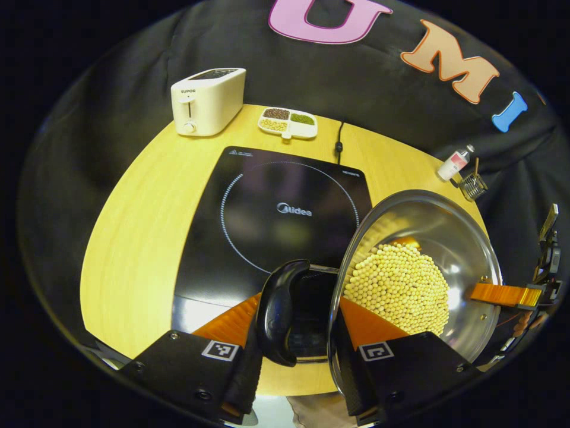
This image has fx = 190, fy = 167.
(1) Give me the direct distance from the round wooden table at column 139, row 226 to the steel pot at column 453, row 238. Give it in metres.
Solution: Estimated: 0.465 metres.
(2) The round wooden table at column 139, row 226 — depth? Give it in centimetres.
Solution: Depth: 24.9 centimetres.
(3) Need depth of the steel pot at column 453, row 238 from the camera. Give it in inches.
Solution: Roughly 6.6 inches from the viewpoint.
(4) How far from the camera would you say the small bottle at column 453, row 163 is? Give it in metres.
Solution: Approximately 0.401 metres.
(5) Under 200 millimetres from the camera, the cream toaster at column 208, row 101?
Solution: Nope.
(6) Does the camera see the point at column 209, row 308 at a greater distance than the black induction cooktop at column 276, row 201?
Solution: Nope.
